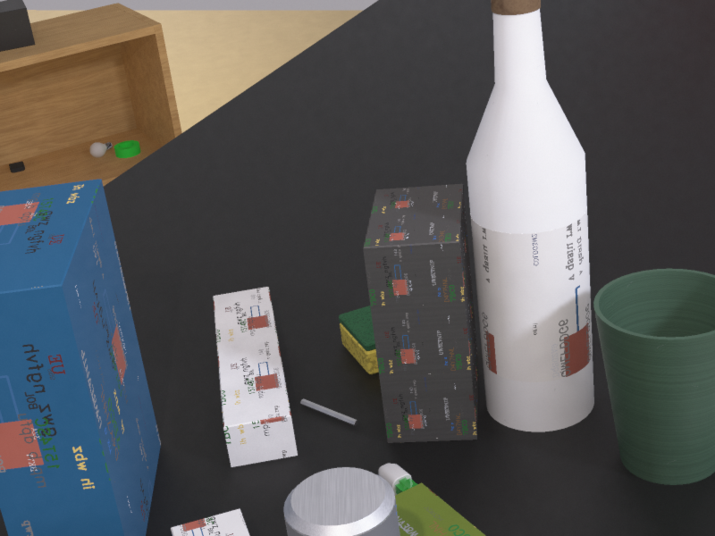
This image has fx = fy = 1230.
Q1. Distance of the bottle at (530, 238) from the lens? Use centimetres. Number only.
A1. 77.6

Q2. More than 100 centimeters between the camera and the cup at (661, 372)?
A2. No

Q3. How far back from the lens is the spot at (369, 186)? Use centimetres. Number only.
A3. 127.1

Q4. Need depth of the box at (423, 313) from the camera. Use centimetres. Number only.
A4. 79.9

